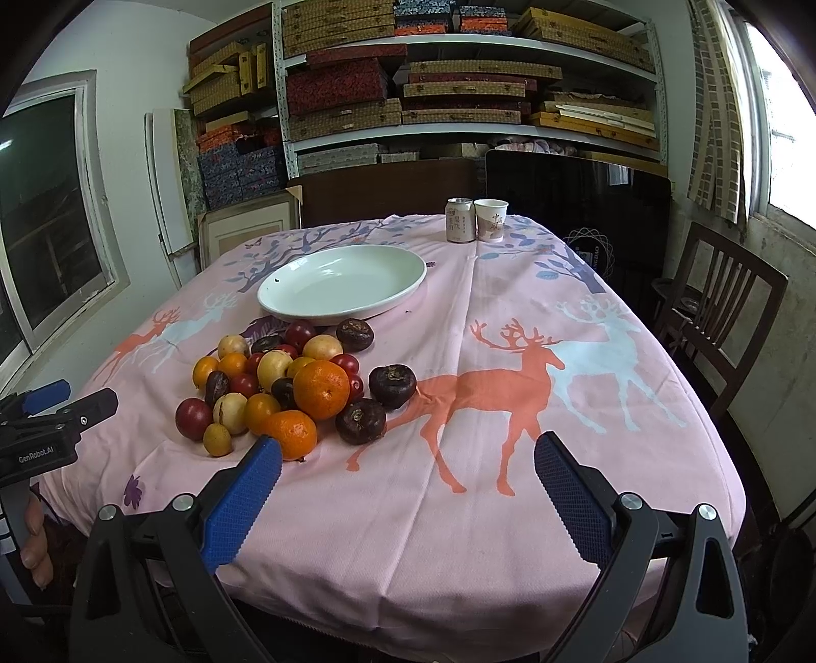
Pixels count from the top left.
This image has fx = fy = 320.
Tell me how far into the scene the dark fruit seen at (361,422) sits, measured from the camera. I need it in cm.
It's 24.4 centimetres away.
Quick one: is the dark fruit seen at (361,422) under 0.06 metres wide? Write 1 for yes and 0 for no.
1
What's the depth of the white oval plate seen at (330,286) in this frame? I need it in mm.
490 millimetres from the camera.
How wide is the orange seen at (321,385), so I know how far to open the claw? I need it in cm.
It measures about 4.6 centimetres.
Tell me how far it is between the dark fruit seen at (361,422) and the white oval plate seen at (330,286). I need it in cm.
~30.6 centimetres
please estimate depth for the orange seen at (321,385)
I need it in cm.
Looks like 23.5 centimetres.
